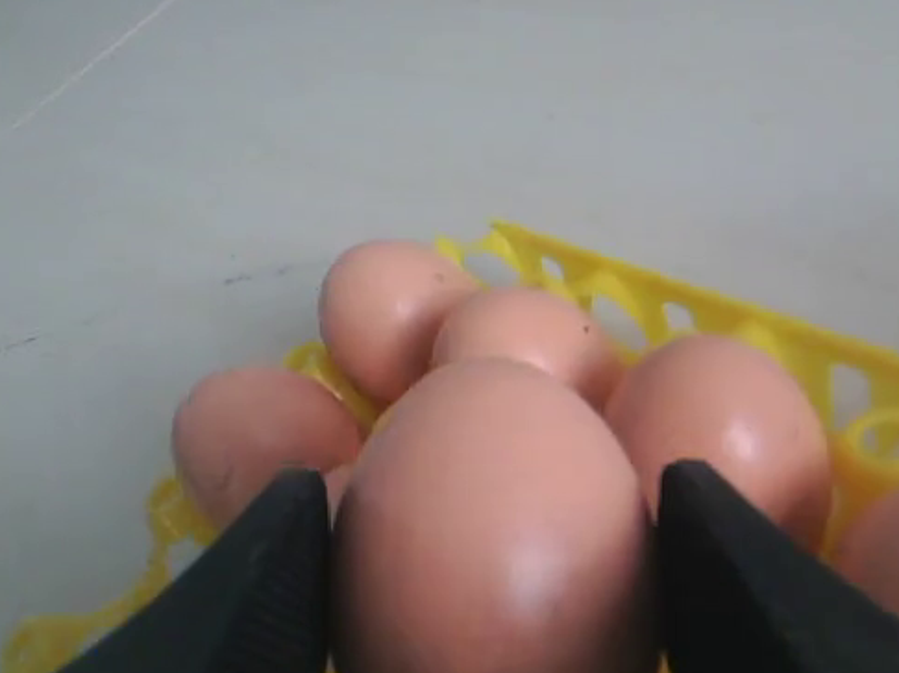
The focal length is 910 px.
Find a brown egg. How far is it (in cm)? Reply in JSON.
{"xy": [492, 594], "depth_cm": 9.5}
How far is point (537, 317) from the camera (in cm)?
19.6
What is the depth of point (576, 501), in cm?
10.2
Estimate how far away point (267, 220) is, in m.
0.415
